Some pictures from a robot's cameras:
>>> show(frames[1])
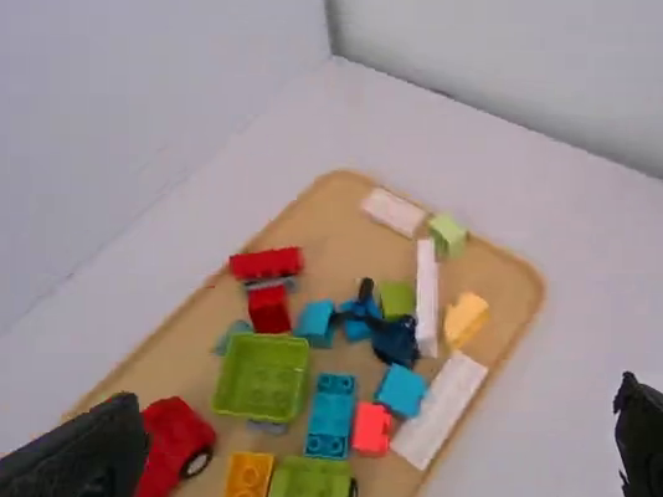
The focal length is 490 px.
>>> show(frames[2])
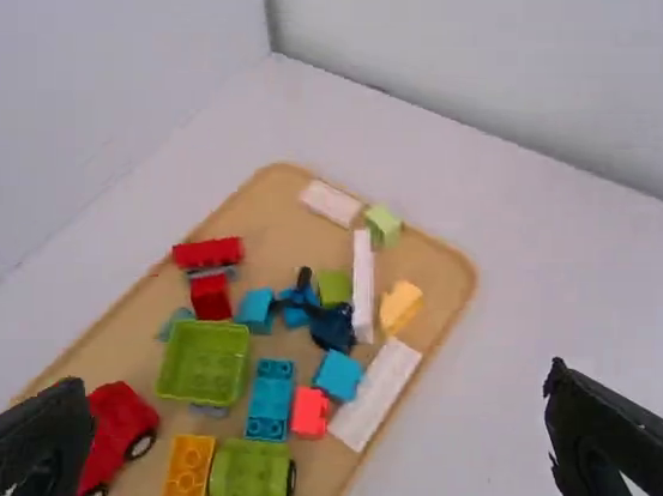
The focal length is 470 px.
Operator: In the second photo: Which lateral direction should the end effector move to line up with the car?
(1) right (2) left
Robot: (2) left
